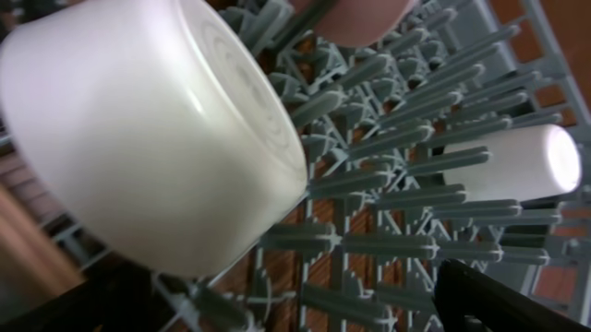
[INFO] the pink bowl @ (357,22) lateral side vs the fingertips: right
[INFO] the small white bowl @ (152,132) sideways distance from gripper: left 3.7cm
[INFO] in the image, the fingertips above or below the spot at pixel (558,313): above
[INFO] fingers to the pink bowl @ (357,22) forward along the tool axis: 11.5cm
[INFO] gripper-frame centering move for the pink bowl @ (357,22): right 3.6cm / up 7.4cm
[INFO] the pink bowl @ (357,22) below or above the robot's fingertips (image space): above
